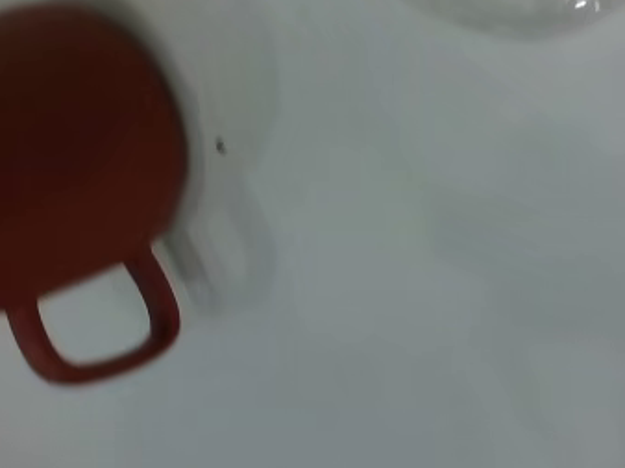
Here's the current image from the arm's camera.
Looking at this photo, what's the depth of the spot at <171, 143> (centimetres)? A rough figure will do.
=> The spot at <171, 143> sits about 37 cm away.
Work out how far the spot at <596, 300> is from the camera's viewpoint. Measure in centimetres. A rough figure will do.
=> About 30 cm from the camera.
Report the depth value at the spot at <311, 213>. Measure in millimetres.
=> Somewhere near 360 mm.
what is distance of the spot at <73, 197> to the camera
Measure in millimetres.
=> Its depth is about 345 mm.
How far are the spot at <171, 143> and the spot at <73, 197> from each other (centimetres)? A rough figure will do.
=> Roughly 4 cm.
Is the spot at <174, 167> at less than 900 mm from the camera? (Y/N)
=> Y
